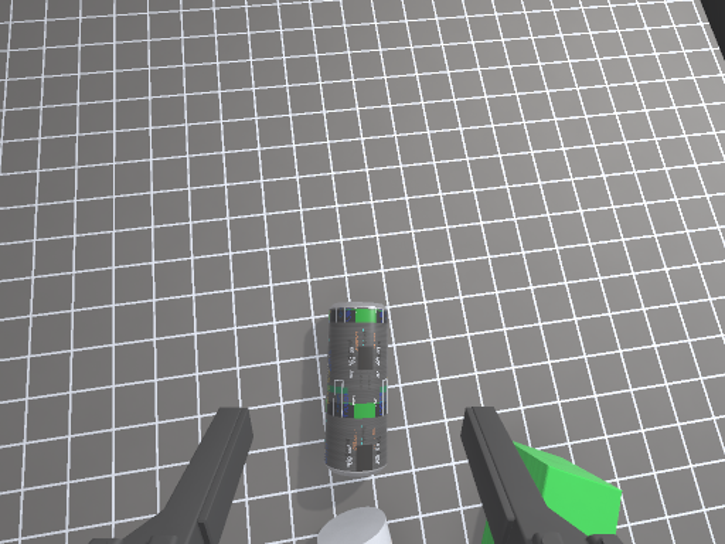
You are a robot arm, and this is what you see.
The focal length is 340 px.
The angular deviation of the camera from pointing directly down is 12°.
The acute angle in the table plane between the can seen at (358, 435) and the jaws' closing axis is 89°.
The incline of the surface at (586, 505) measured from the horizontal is 0°.
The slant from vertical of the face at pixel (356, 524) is 0°.
